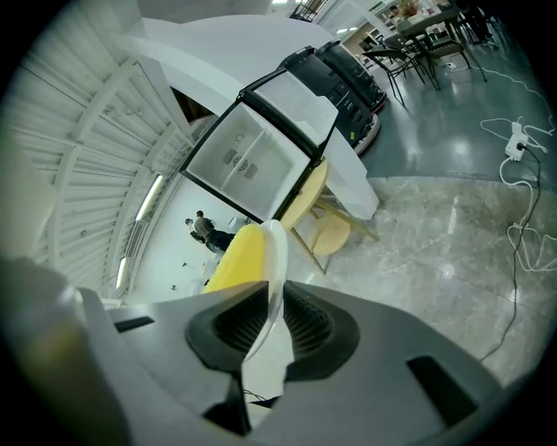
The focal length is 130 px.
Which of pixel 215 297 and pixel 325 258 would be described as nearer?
pixel 215 297

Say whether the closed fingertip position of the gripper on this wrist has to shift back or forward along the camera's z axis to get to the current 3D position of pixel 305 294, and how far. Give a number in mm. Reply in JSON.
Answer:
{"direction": "back", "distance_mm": 23}

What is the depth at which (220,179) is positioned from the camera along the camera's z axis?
676mm

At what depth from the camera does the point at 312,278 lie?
1120 millimetres

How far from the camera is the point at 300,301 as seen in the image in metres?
0.08

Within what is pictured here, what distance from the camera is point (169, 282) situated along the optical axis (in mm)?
3631

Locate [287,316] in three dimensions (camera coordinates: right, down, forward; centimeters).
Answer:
(0.8, 8.2, 9.7)

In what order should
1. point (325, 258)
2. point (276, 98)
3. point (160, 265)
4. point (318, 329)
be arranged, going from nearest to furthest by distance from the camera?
point (318, 329) → point (276, 98) → point (325, 258) → point (160, 265)

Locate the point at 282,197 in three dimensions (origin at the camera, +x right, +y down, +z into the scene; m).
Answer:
(0.021, -0.108, 0.614)

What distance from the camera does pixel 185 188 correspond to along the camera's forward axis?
11.077 feet

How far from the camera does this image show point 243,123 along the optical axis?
58.4cm

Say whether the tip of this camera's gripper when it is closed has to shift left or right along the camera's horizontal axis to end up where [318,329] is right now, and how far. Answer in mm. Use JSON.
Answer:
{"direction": "right", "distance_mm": 32}

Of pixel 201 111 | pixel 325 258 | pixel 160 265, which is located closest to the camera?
pixel 325 258

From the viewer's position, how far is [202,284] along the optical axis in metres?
3.74

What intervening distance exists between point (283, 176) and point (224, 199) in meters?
0.41

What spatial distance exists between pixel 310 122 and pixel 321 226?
2.394 feet

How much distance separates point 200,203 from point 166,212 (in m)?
1.21

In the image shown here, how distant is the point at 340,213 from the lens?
74.7 cm

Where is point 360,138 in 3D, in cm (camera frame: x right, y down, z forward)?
(72.7, -72.1, 93.2)

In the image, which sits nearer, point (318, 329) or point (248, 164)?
point (318, 329)

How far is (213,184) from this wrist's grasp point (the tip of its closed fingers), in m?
0.52

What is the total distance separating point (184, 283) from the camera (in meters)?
3.76

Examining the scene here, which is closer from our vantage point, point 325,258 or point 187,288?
point 325,258

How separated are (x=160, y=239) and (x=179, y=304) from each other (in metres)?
5.06

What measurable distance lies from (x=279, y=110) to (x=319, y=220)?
0.83 m

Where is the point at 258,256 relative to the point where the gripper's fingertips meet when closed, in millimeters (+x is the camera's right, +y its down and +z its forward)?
(-14, -14, 31)

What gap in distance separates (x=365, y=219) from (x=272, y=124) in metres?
1.01
